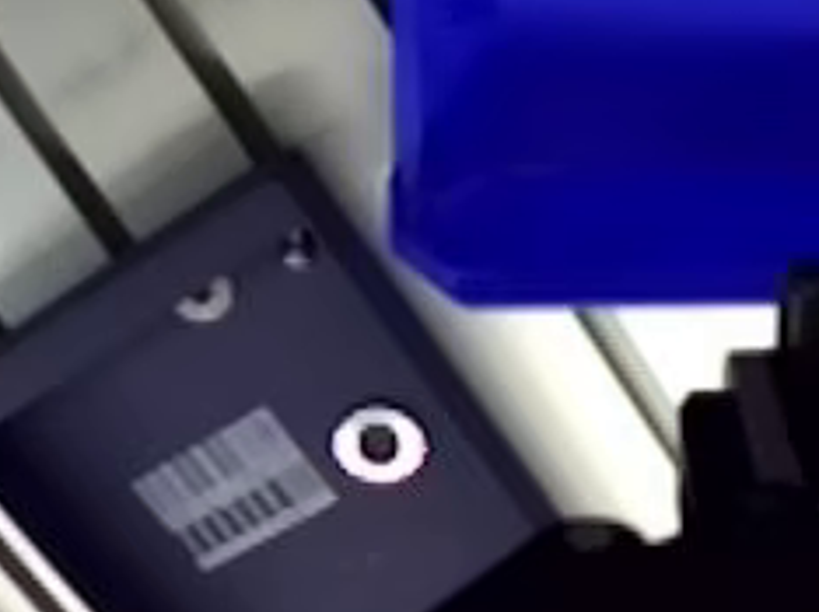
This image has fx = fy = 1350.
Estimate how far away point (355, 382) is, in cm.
36.5
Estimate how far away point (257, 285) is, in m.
0.352
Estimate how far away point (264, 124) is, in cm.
34.7
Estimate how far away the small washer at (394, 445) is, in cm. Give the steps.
True span ≈ 2.6 cm
Endpoints: (334, 445), (428, 445)
Span in pixels = 428 - 334 = 94 px
Distance from the camera = focal length × true span / span in pixels = 1350 × 2.6 / 94 = 37.3 cm
